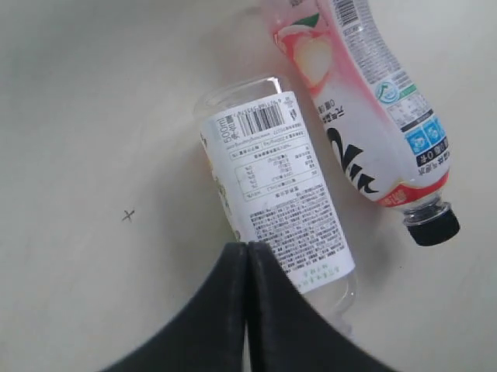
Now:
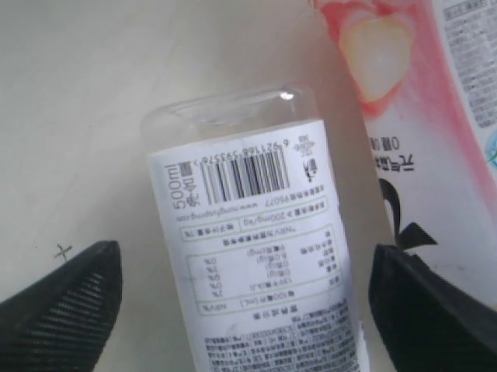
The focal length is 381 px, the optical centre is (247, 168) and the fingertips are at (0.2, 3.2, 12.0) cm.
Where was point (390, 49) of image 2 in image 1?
[321, 53]
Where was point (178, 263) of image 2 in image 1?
[228, 176]
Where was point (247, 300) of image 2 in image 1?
[271, 187]
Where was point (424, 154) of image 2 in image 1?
[347, 103]
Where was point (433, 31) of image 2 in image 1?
[340, 41]
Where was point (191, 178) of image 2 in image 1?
[233, 123]
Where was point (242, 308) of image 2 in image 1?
[269, 192]
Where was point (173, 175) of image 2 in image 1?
[222, 124]
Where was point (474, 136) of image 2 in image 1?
[369, 88]
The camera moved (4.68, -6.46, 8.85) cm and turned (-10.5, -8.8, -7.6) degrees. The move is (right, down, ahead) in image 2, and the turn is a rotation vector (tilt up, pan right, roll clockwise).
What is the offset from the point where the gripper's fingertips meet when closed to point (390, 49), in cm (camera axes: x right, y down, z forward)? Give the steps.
Same point in image 1: (321, 53)
Lens distortion: small
Without the rotation = (321, 53) rotated by (10.5, 8.8, 7.6) degrees = (414, -20)
Parallax in y = -20 - 49 = -69 px
Pixels from centre = -20 - 168 = -188 px
Depth = (focal length × move down - pixels from centre × move ahead) / parallax = (381 × (-6.46) - (-188) × 8.85) / (-69) = (-2461.26 - (-1663.8)) / (-69) = -797.46 / (-69) = 11.6 cm
Right of the camera = (x - centre x) × depth / focal length = (390 - 247) × 11.6 / 381 = 4.4 cm
Down from the camera = (y - centre y) × depth / focal length = (49 - 168) × 11.6 / 381 = -3.6 cm
Offset = (right, down, depth) - fingertips = (4.4, -3.6, 11.6) - (0.2, 3.2, 12.0) = (4.2, -6.8, -0.4) cm
Would closing now pinch that exact spot? no
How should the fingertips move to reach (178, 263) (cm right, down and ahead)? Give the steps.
Same point in image 1: (228, 176)
Lens distortion: small
Without the rotation = (228, 176) rotated by (10.5, 8.8, 7.6) degrees = (291, 107)
Parallax in y = 107 - 263 = -156 px
Pixels from centre = 107 - 168 = -61 px
Depth = (focal length × move down - pixels from centre × move ahead) / parallax = (381 × (-6.46) - (-61) × 8.85) / (-156) = (-2461.26 - (-539.85)) / (-156) = -1921.41 / (-156) = 12.3 cm
Right of the camera = (x - centre x) × depth / focal length = (178 - 247) × 12.3 / 381 = -2.2 cm
Down from the camera = (y - centre y) × depth / focal length = (263 - 168) × 12.3 / 381 = 3.1 cm
Offset = (right, down, depth) - fingertips = (-2.2, 3.1, 12.3) - (0.2, 3.2, 12.0) = (-2.4, -0.1, 0.3) cm
Would closing now pinch that exact spot? maybe
